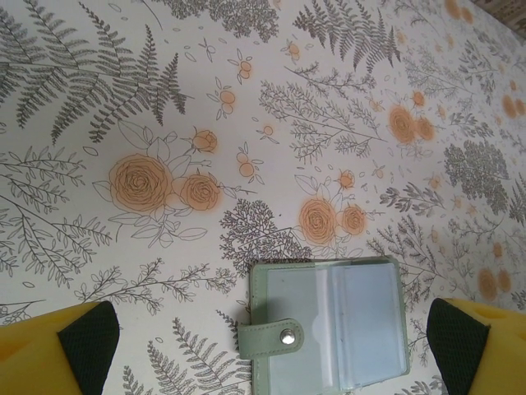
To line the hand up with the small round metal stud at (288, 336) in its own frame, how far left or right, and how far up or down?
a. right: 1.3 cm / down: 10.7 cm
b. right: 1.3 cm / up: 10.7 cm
a
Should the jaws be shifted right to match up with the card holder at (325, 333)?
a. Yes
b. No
a
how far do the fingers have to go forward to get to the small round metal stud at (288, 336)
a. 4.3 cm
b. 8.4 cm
b
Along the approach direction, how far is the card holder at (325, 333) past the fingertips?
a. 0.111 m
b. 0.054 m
a
